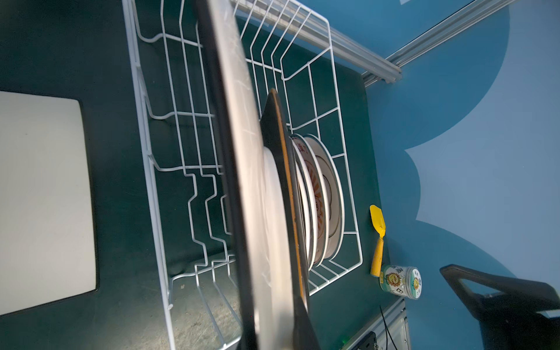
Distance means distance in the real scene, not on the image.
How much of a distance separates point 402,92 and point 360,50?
0.233 meters

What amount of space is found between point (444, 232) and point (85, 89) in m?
0.849

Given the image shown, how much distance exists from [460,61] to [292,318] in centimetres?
74.6

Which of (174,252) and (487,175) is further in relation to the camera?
(487,175)

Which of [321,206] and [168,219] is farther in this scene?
[168,219]

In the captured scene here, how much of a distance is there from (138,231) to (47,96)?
17.8 centimetres

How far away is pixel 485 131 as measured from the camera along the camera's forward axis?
19.41 inches

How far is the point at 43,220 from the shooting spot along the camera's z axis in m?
0.216

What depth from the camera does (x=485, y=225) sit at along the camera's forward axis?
0.512 m

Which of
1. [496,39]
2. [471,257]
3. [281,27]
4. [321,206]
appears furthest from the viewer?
[471,257]

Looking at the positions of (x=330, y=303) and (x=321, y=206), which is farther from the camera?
(x=330, y=303)

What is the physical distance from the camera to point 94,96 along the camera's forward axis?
25.4 cm

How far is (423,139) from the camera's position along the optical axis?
59.6 centimetres

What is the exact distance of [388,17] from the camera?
46.5cm

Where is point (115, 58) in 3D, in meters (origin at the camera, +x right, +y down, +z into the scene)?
(-0.220, -0.176, 0.269)

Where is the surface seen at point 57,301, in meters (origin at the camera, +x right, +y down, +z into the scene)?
(-0.248, 0.111, 0.220)

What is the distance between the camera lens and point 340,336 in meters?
0.490

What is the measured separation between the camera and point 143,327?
0.263 m

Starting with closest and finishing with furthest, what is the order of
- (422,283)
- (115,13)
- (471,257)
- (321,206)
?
(321,206)
(115,13)
(471,257)
(422,283)

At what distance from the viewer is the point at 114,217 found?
0.256 m

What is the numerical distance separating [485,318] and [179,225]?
37.4 cm

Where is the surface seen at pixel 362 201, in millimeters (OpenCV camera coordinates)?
(267, 21, 599)

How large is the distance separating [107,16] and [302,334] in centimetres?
41.4
